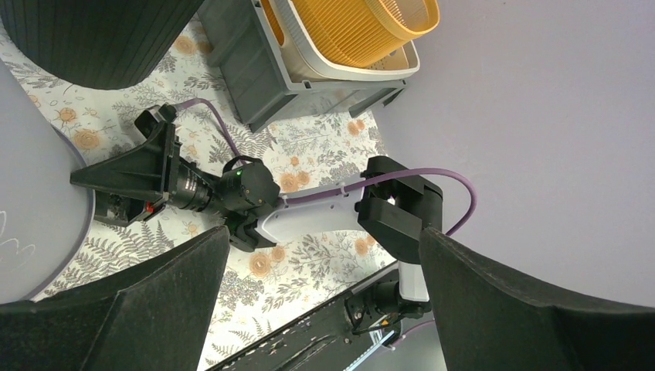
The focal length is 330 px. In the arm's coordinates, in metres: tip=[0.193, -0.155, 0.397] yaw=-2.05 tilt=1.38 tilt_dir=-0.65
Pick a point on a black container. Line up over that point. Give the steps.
Black container: pixel (99, 42)
Spot straight below the gripper: (125, 302)
Offset right in the image ≈ -0.114 m
Offset up in the image ≈ 0.265 m
Image right, in the arm's axes = (cos(yaw), sin(yaw)) = (cos(-2.05), sin(-2.05)) = (-0.461, -0.887)
Image up, in the arm's axes = (-sin(yaw), cos(yaw)) = (0.887, -0.461)
Move = offset right × image right + offset up × image up = -0.114 × (-0.461, -0.887) + 0.265 × (0.887, -0.461) = (0.288, -0.021) m
Goal = tip + move = (0.193, -0.155) + (0.288, -0.021) = (0.481, -0.176) m
Length of the move = √(0.288² + (-0.021)²) = 0.289 m
Lined up already (within 0.02 m)? 0.289 ≥ 0.02, so no
